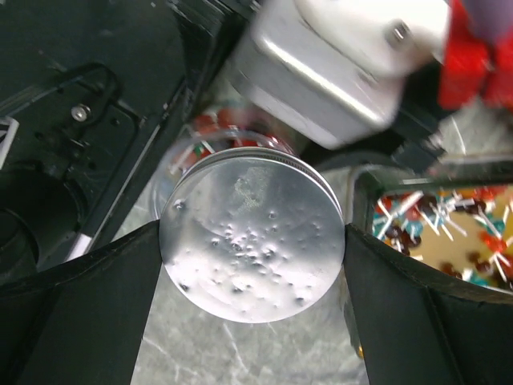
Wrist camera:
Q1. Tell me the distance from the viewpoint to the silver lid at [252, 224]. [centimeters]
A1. 13.5 centimeters

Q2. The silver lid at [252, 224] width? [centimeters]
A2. 8.0 centimeters

